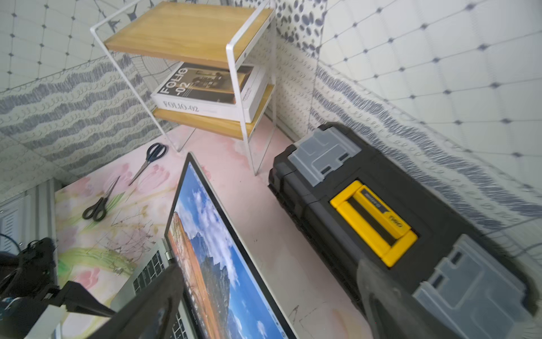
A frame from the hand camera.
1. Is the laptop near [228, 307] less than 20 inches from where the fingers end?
Yes
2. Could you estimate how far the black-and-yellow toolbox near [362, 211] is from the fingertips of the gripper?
Approximately 10.8 inches
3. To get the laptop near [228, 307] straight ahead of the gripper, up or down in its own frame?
Down
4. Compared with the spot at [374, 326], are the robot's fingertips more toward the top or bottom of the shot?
Top
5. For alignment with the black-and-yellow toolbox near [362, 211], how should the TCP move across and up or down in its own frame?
6.1 inches to the right and 4.7 inches down
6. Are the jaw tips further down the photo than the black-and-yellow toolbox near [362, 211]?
Yes
